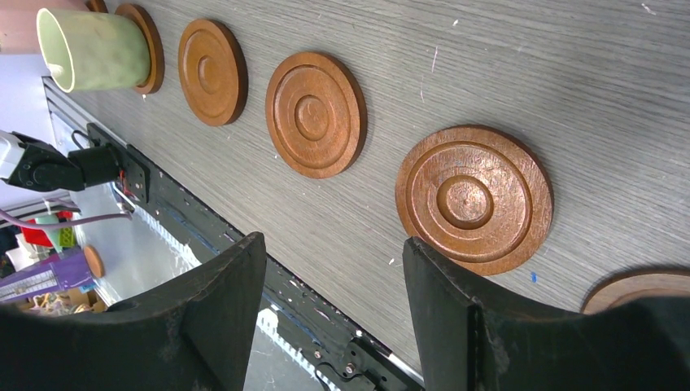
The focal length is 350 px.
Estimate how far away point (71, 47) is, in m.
0.369
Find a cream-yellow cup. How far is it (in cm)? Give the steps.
Position in the image: (94, 49)
Opposite edges: (42, 51), (145, 43)
Size in the image = √((145 − 42)² + (51 − 43)²) = 103 px
True size ≈ 11.7 cm
Distance = focal length × true size / size in the image = 350 × 11.7 / 103 = 39.8 cm
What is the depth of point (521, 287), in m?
0.252
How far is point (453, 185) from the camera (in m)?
0.251
